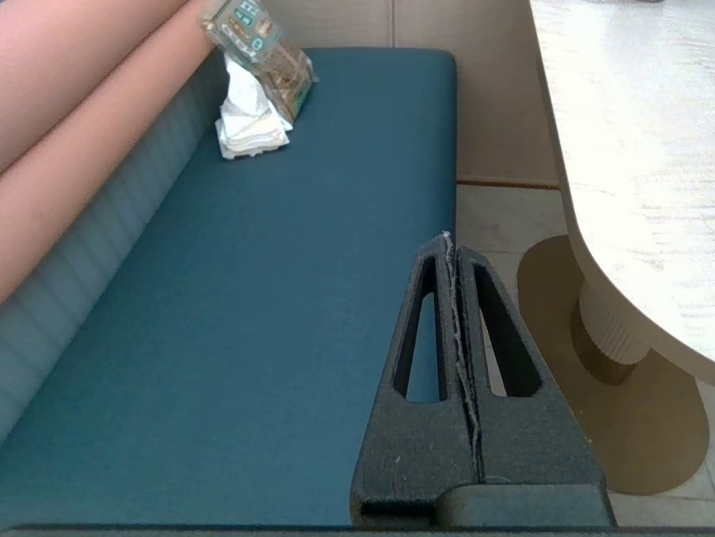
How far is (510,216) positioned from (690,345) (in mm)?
1270

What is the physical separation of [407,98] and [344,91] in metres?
0.149

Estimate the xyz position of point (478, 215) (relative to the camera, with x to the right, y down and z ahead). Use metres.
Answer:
(0.386, -0.168, 1.514)

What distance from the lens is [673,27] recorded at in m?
0.616

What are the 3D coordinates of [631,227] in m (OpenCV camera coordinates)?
(0.210, -0.031, 0.352)

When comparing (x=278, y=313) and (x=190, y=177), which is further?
(x=190, y=177)

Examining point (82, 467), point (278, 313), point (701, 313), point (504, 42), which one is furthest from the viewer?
point (504, 42)

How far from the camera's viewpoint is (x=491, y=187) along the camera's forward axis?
63.16 inches

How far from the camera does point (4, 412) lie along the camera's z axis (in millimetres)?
582

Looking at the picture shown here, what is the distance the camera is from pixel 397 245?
30.20 inches

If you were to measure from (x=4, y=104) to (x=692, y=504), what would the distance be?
4.075 feet

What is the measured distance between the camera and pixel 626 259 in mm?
329

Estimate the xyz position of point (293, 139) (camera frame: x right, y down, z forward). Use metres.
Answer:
(-0.125, -0.260, 0.999)

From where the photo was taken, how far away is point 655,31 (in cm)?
60.5

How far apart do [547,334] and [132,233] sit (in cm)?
89.8

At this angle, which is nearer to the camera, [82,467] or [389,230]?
[82,467]

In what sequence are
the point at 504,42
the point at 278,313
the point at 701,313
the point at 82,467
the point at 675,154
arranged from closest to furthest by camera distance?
the point at 701,313, the point at 675,154, the point at 82,467, the point at 278,313, the point at 504,42

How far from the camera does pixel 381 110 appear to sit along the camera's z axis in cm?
106.4

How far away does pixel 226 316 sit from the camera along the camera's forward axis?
2.272 ft

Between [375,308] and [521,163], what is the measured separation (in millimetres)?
1080

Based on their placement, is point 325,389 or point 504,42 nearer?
point 325,389

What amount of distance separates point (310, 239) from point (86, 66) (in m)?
0.365

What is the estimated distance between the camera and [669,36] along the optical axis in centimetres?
59.7
